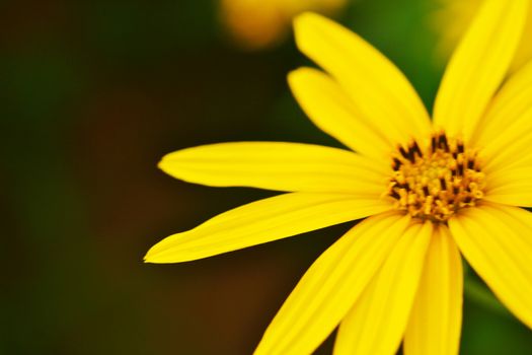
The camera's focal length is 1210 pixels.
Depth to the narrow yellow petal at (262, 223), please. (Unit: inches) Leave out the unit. 6.8
